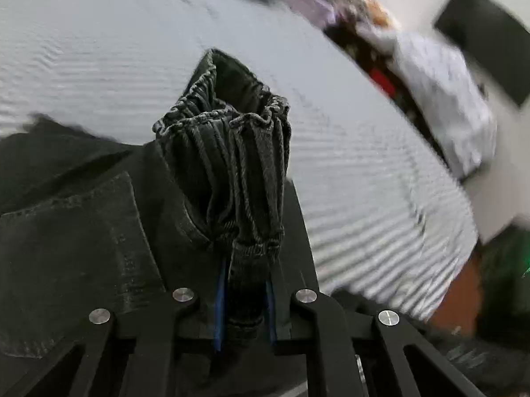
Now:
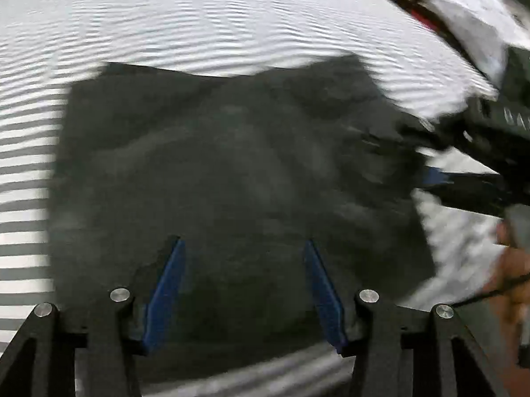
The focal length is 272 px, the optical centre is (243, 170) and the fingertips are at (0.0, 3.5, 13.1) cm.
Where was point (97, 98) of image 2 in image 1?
[19, 155]
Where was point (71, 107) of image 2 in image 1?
out of view
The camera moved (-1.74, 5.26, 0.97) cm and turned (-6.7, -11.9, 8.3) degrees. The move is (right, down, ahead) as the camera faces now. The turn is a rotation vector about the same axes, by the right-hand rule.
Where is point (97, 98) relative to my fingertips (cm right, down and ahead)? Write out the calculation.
Same point in image 1: (19, 155)
Lens distortion: too large to triangulate
Depth by eye: about 21.0 cm
Right of the camera: about -12.9 cm
Down from the camera: about -6.4 cm
From the fingertips = (right, down, depth) - fingertips = (-12.9, -6.4, 21.0) - (0.0, 3.5, 13.1) = (-12.9, -9.9, 7.9) cm
Between the fingers? no
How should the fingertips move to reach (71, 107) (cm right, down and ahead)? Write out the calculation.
Same point in image 1: out of view, so can't triangulate
Depth by eye: about 20.4 cm
Right of the camera: about -15.4 cm
Down from the camera: about -5.7 cm
From the fingertips = (right, down, depth) - fingertips = (-15.4, -5.7, 20.4) - (0.0, 3.5, 13.1) = (-15.4, -9.2, 7.3) cm
Between the fingers? no
